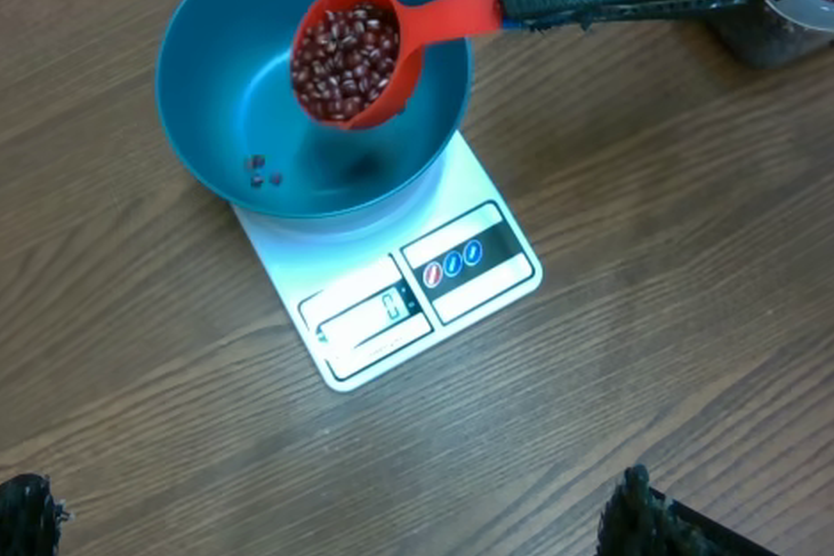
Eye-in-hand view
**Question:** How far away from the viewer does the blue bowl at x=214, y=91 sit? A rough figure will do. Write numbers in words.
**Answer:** Thirty-five centimetres

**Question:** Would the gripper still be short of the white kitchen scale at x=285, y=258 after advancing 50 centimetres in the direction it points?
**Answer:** No

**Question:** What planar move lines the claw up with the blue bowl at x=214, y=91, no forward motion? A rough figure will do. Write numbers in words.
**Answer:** Left seven centimetres, up three centimetres

